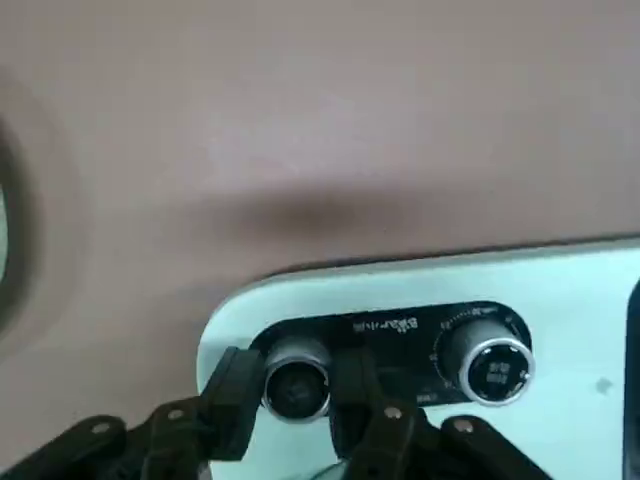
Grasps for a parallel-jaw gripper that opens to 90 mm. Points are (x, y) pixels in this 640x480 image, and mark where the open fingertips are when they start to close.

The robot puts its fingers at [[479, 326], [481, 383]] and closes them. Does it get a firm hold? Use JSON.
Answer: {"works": false, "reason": "too_narrow"}

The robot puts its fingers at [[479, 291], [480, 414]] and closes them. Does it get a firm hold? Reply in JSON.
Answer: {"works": true}

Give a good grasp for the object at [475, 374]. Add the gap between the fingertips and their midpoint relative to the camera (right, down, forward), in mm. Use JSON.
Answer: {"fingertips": [[431, 393], [526, 314]], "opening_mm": 56, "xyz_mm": [71, 51, 176]}

